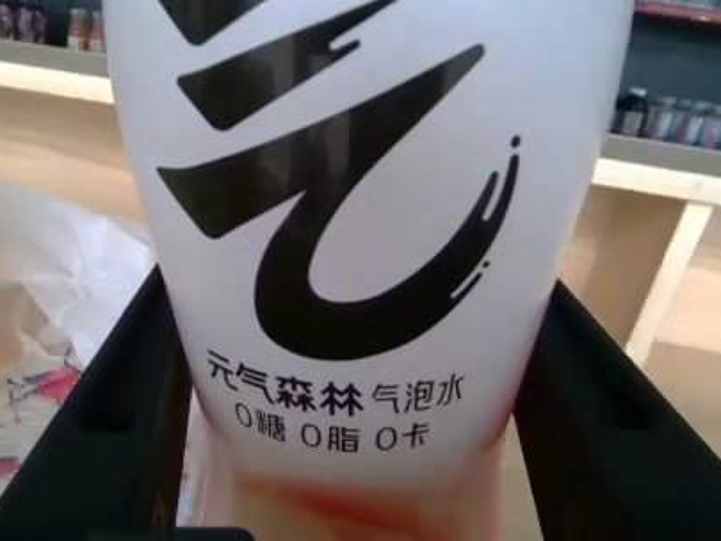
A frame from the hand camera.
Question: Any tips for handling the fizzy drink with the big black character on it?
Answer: Keep it upright and don't shake it.

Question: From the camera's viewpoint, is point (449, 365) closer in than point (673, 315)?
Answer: Yep

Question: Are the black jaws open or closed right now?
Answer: They are closed around the drink with the white label.

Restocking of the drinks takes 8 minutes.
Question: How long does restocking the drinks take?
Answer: Restocking the drinks takes 8 minutes.

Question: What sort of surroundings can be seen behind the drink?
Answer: Wooden shelves stocked with bottles.

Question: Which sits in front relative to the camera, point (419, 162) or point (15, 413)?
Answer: Point (419, 162) is closer.

